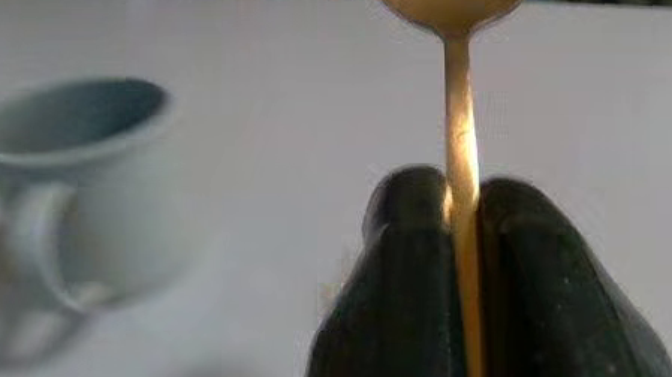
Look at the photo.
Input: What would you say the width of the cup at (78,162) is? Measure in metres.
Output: Around 0.067m across.
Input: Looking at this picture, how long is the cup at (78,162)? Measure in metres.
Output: I'd say 0.104m.
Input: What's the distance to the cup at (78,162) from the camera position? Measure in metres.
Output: 0.222m.
